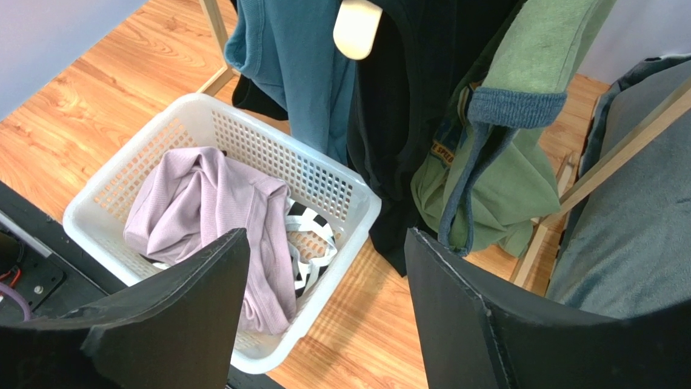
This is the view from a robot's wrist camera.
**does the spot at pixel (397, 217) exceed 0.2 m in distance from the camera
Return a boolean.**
True

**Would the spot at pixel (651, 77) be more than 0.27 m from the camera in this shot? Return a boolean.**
True

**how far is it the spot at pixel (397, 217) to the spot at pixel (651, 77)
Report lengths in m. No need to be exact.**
Roughly 0.43 m.

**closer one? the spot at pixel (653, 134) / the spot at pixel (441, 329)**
The spot at pixel (441, 329).

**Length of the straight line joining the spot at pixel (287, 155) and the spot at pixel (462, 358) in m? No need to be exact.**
Roughly 0.48 m.

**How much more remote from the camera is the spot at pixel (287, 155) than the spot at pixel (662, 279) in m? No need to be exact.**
Roughly 0.18 m.

